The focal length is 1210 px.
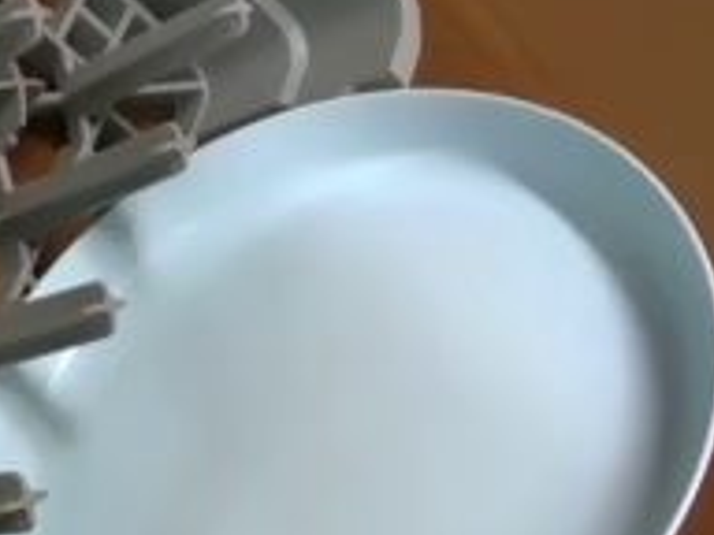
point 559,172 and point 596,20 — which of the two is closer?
point 559,172

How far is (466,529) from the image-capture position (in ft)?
0.883

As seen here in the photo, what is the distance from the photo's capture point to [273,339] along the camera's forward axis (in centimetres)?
31.6

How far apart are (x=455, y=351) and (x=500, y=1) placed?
0.369 meters

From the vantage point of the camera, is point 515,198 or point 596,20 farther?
point 596,20

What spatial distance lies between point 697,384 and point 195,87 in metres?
0.207

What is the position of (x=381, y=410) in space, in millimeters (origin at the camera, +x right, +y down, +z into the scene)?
(4, 34, 293)

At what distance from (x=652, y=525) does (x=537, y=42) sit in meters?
0.426

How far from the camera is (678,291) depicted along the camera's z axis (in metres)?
0.276

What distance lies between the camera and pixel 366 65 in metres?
0.388

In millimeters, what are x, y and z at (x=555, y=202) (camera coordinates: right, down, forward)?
(45, -15, 307)

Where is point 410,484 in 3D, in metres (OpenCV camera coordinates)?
(0.011, 0.049, 0.280)

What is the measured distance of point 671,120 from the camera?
66.8 centimetres

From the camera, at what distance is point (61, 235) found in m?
0.372

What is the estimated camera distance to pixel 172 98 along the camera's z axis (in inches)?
16.08

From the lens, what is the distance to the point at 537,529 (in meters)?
0.263

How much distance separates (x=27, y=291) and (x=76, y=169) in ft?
0.146

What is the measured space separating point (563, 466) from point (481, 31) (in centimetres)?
38.2

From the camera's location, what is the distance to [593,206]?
0.299 metres
